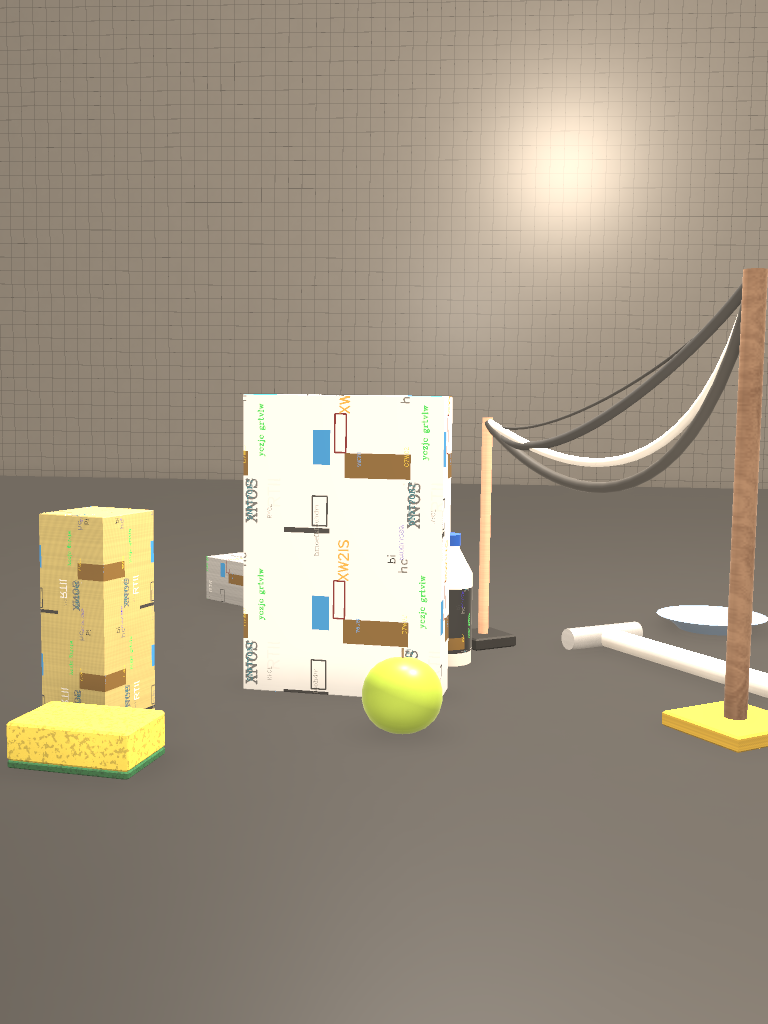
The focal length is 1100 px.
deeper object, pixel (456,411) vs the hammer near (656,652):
pixel (456,411)
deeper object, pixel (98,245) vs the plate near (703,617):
pixel (98,245)
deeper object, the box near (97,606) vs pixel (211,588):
pixel (211,588)
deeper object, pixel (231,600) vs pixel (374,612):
pixel (231,600)
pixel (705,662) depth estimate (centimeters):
124
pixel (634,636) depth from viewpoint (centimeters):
135
